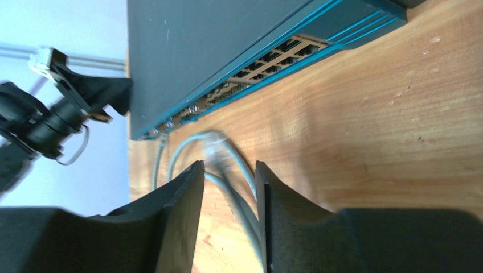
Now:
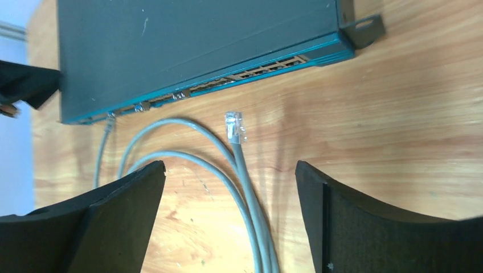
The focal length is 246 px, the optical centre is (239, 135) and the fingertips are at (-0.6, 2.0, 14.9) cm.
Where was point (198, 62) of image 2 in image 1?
[200, 66]
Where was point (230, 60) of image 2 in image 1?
[223, 58]
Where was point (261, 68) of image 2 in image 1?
[265, 64]
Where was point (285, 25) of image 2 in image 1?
out of view
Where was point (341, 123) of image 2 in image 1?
[389, 135]
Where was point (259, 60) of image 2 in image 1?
[250, 52]
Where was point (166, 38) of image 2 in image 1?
[180, 46]
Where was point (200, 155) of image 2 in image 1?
[225, 176]
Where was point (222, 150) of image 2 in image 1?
[243, 170]
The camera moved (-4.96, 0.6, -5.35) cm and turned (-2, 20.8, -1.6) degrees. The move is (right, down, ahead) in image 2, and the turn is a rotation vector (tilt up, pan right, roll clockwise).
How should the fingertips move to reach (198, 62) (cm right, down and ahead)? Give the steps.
Match in image 1: (200, 66)
Lens distortion: small
Without the rotation = (200, 66) rotated by (2, -20.8, 1.6) degrees = (99, 44)
Shift in x = 99 - 198 = -99 px
Pixels from centre = 99 - 239 = -140 px
Depth = (focal length * move right - pixels from centre * move ahead) / shift = (246 * (-4.96) - (-140) * (-5.35)) / (-99) = (-1220.16 - 749) / (-99) = -1969.16 / (-99) = 19.9 cm
Right of the camera = (x - centre x) * depth / focal length = (198 - 239) * 19.9 / 246 = -3.3 cm
Down from the camera = (y - centre y) * depth / focal length = (62 - 135) * 19.9 / 246 = -5.9 cm
From the fingertips = (right, down, depth) - fingertips = (-3.3, -5.9, 19.9) - (-0.6, 2.0, 14.9) = (-2.7, -7.9, 5.0) cm
Between the fingers? no
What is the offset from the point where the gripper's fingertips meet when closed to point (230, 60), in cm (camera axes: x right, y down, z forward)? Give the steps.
Match in image 1: (223, 58)
Lens distortion: small
Without the rotation = (223, 58) rotated by (2, -20.8, 1.6) degrees = (129, 39)
Shift in x = 129 - 230 = -101 px
Pixels from centre = 129 - 239 = -110 px
Depth = (focal length * move right - pixels from centre * move ahead) / shift = (246 * (-4.96) - (-110) * (-5.35)) / (-101) = (-1220.16 - 588.5) / (-101) = -1808.66 / (-101) = 17.9 cm
Right of the camera = (x - centre x) * depth / focal length = (230 - 239) * 17.9 / 246 = -0.7 cm
Down from the camera = (y - centre y) * depth / focal length = (60 - 135) * 17.9 / 246 = -5.5 cm
From the fingertips = (right, down, depth) - fingertips = (-0.7, -5.5, 17.9) - (-0.6, 2.0, 14.9) = (-0.1, -7.5, 3.0) cm
Between the fingers? no
